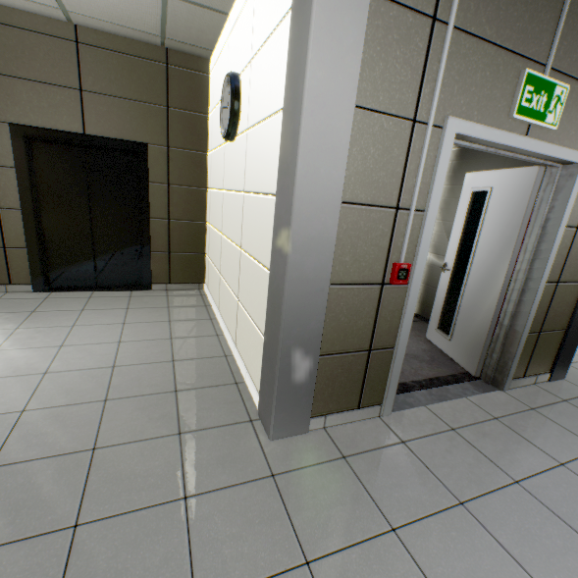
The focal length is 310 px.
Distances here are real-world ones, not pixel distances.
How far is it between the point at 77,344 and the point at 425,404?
336 centimetres

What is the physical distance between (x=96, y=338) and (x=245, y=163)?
2363 mm

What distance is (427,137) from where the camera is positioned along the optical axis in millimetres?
1910

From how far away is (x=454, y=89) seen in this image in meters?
1.90

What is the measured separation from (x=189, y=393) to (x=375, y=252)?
6.00ft

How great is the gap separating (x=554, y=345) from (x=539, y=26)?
2.82m

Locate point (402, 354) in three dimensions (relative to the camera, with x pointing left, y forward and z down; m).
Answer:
(-0.87, 2.38, 0.50)

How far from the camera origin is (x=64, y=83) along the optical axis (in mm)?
3891

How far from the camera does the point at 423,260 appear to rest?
2.18 meters

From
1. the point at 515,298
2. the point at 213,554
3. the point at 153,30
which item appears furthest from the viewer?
the point at 153,30

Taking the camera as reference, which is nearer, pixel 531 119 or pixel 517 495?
pixel 517 495

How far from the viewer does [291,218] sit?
1737 mm

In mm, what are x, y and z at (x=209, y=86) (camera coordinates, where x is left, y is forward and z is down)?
(1109, 4452, -2822)

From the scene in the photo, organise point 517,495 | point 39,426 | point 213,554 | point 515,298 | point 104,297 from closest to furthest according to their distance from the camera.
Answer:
point 213,554 → point 517,495 → point 39,426 → point 515,298 → point 104,297

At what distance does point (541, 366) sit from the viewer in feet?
10.6

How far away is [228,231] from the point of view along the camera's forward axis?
3465mm

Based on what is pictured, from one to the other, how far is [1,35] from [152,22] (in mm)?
1715

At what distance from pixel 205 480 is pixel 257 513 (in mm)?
365

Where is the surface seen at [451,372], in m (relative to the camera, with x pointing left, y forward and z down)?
(-1.75, 3.34, 0.90)

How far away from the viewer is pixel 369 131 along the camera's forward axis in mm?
1781

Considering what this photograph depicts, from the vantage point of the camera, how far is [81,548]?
1.41m

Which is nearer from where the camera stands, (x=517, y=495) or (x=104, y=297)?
(x=517, y=495)

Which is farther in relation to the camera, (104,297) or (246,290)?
(104,297)
